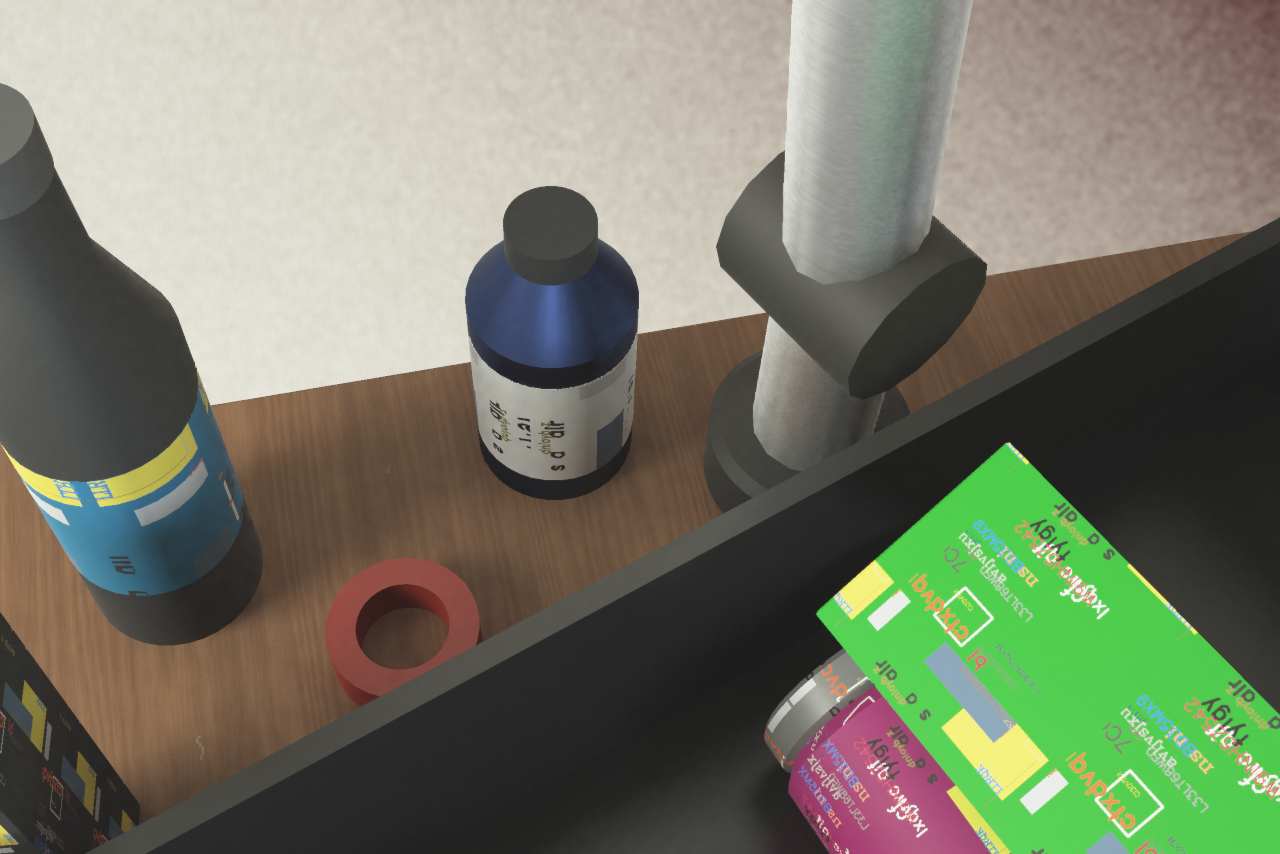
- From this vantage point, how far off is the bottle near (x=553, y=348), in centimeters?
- Close to 51.1 cm.
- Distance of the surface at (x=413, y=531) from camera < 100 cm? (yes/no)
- Yes.
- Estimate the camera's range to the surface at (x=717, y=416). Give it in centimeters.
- The surface at (x=717, y=416) sits about 57.1 cm away.
